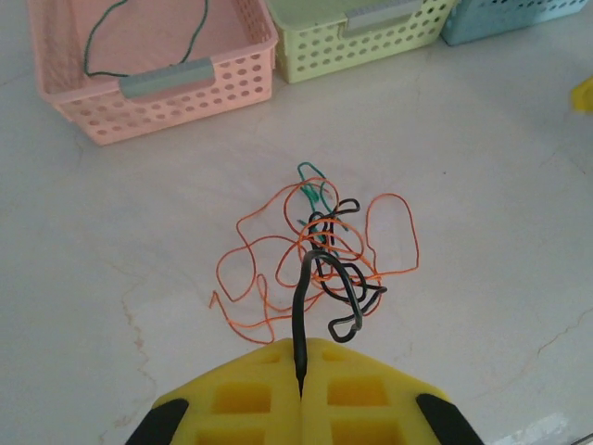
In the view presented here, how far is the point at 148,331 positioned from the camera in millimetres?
304

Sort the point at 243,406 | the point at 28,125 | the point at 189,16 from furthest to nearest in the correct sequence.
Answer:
1. the point at 189,16
2. the point at 28,125
3. the point at 243,406

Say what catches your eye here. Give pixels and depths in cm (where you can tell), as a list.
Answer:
- table (482,184): 36.3 cm
- orange cables (334,222)
- pink basket (184,97): 34.5 cm
- black cable (297,316)

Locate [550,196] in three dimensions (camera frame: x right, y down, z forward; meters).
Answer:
(0.253, -0.026, 0.360)

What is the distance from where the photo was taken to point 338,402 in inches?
2.81

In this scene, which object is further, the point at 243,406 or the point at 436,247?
the point at 436,247

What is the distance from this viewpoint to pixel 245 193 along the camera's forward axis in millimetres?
355

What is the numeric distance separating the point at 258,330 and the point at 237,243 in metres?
0.08

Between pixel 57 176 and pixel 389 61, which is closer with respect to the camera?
pixel 57 176

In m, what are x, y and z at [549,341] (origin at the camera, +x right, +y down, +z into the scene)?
(0.214, 0.101, 0.306)

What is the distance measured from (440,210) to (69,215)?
35.6 centimetres

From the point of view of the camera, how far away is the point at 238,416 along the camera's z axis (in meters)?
0.06

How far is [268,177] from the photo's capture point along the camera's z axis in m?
0.36

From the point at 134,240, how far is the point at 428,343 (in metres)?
0.28

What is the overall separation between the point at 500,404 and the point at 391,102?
306 mm

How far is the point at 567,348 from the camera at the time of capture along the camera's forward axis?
0.997 ft

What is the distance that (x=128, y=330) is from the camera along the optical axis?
0.996 ft

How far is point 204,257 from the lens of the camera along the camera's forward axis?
330 mm
